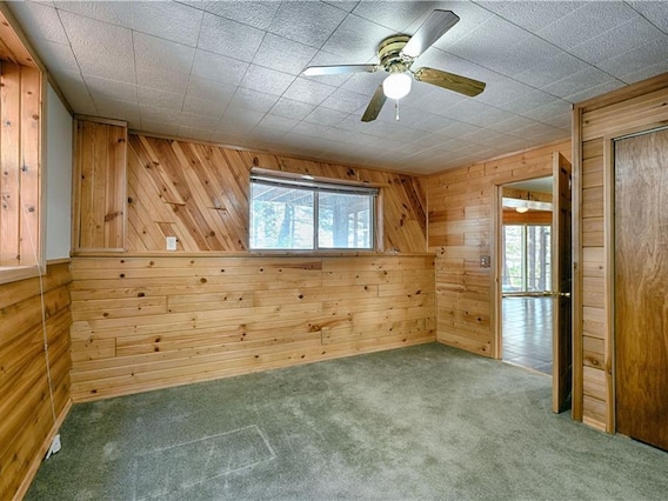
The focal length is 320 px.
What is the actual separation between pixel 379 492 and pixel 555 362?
5.86 feet

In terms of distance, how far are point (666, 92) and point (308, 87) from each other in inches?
90.8

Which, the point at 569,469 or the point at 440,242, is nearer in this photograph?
the point at 569,469

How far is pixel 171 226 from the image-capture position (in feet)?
10.0

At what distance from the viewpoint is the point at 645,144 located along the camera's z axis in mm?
2250

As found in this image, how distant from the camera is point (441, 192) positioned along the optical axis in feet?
15.0

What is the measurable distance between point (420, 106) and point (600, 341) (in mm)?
2182

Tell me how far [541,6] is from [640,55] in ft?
3.01

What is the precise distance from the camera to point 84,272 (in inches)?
103

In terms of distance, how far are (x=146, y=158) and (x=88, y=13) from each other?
164 cm

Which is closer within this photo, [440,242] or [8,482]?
[8,482]

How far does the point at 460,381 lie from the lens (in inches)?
126

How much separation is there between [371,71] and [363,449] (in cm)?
225

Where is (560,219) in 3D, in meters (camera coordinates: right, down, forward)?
(1.77, -0.24, 2.63)

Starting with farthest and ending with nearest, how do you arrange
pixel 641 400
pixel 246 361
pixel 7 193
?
pixel 246 361, pixel 641 400, pixel 7 193

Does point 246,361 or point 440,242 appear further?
point 440,242

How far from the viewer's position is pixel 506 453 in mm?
2073

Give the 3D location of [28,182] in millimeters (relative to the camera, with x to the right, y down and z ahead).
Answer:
(-1805, -399, 1817)

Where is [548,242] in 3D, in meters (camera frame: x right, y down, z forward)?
(6.02, -0.21, 9.39)

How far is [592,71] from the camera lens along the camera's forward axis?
2103mm

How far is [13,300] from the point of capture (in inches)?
60.8

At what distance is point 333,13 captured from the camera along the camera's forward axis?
1.52 meters

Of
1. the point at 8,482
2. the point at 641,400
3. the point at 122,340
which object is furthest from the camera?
the point at 122,340
